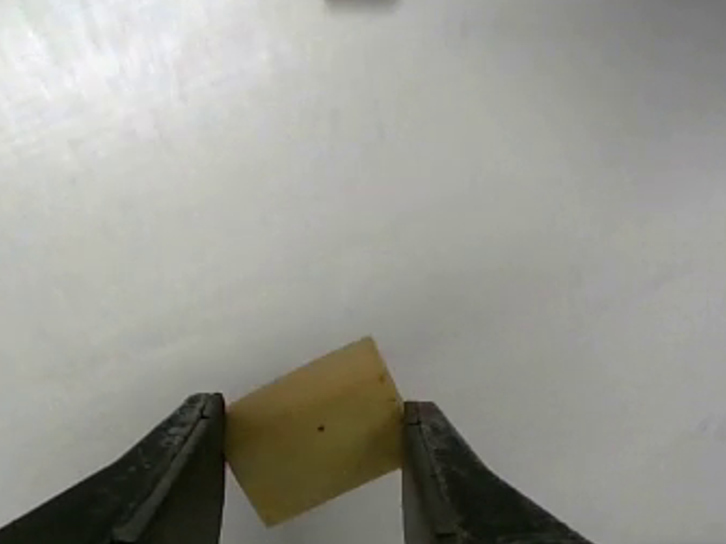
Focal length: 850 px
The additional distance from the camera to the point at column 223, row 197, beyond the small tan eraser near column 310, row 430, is 9.1 cm.
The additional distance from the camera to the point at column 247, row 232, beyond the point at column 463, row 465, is 12.3 cm.
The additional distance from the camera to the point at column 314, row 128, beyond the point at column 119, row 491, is 13.6 cm.
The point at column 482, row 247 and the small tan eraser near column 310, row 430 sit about 12.0 cm from each other.
